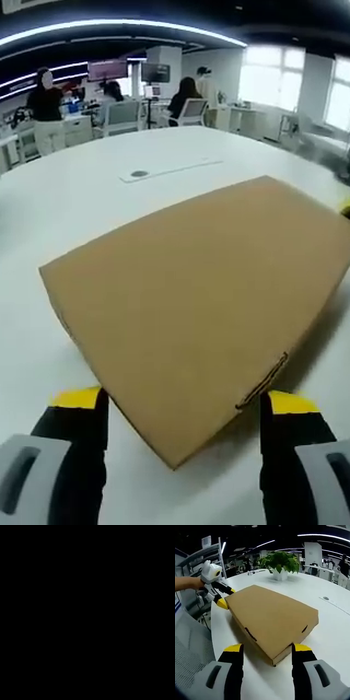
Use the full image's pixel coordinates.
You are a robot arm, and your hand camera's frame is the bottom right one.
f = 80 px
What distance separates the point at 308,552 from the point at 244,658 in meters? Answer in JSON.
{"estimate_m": 6.190}

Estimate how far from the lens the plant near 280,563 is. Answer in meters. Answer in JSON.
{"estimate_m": 0.520}

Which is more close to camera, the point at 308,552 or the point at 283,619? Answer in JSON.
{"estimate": "point at 283,619"}

